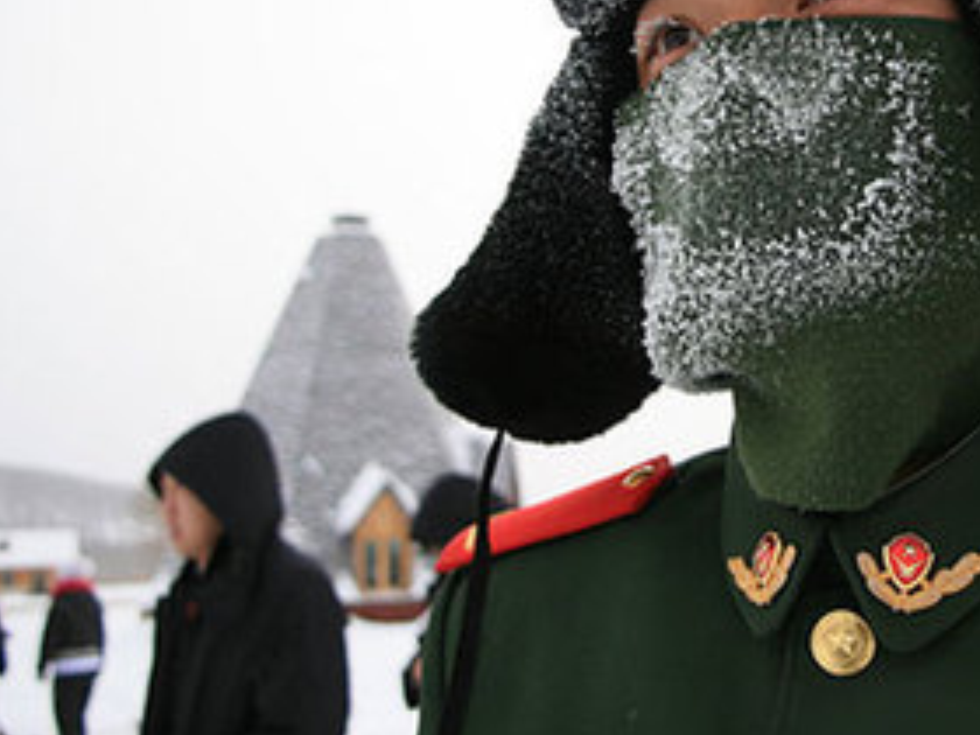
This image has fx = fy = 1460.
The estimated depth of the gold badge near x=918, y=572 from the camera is 544 millimeters.
